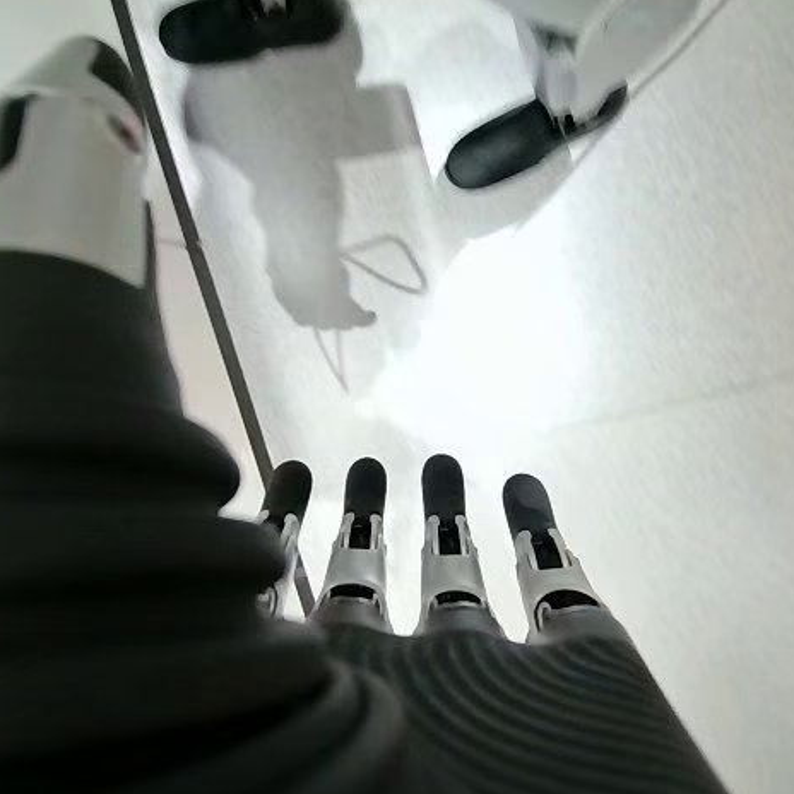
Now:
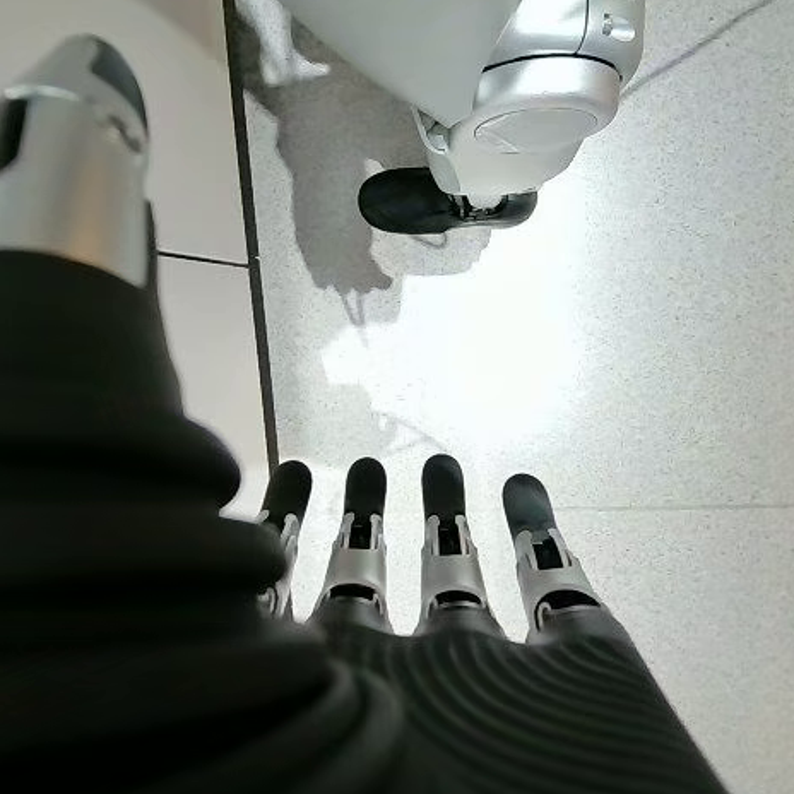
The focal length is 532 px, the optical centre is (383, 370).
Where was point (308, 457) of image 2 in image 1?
[297, 438]
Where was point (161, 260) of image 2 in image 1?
hidden
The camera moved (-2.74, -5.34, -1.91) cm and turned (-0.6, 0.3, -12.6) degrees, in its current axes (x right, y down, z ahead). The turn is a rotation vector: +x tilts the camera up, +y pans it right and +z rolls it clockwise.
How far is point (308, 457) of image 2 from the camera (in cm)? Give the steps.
Match in image 1: (297, 438)
Lens distortion: small
Corrected for the turn = (297, 438) rotated by (0.6, -0.3, 12.6) degrees = (282, 412)
Disparity in y = 412 - 457 = -45 px
Pixels from centre = 412 - 370 = 42 px
Depth = (focal length * move down - pixels from centre * move ahead) / disparity = (532 * (-5.34) - 42 * (-1.91)) / (-45) = (-2840.88 - (-80.22)) / (-45) = -2760.66 / (-45) = 61.3 cm
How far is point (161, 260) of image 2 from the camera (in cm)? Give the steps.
Match in image 1: hidden, so can't triangulate
Depth ~ 37.6 cm
